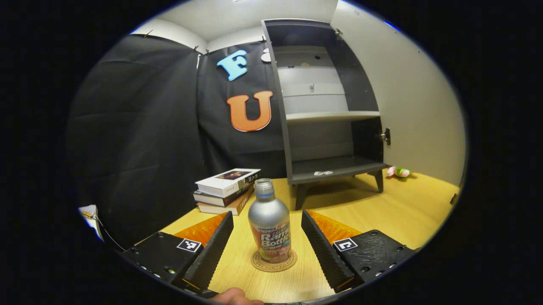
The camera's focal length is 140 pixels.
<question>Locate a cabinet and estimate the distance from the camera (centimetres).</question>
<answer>322,106, 29.8cm</answer>
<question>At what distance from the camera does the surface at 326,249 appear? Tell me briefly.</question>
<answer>Close to 6.8cm.</answer>
